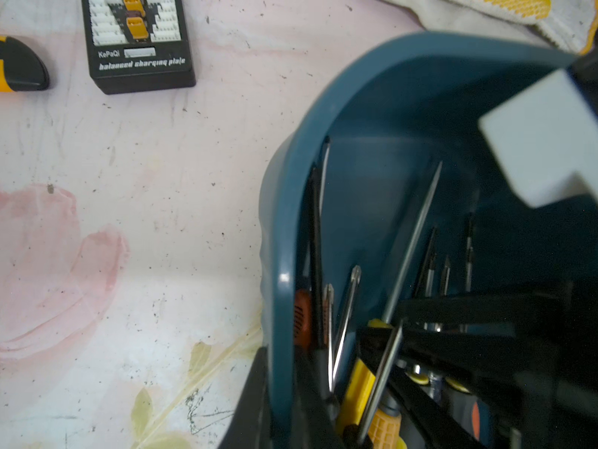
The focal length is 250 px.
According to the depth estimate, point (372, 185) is 16 cm from the camera.
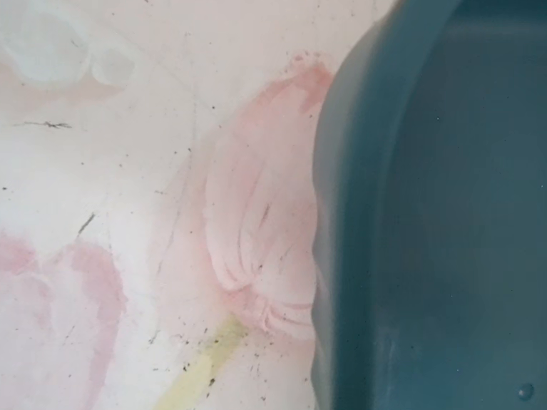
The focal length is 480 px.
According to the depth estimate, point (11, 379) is 20 cm from the camera.
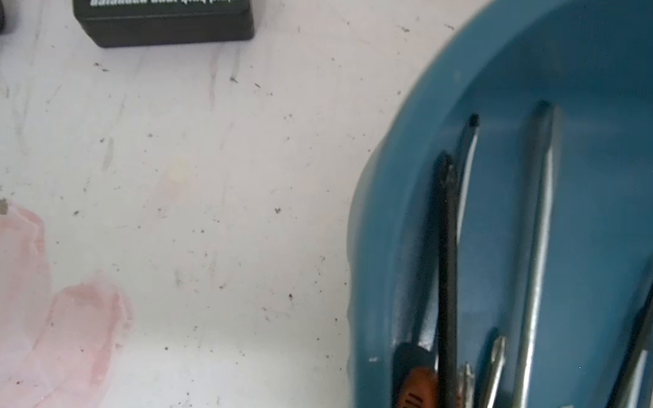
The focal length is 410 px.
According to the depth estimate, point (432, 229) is 13 cm from the camera.
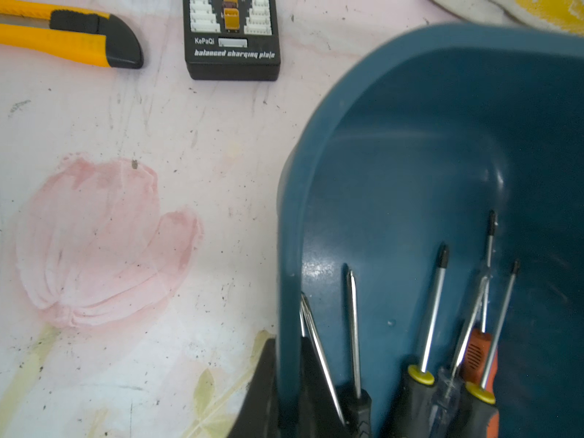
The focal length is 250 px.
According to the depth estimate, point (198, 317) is 17 cm from the camera.
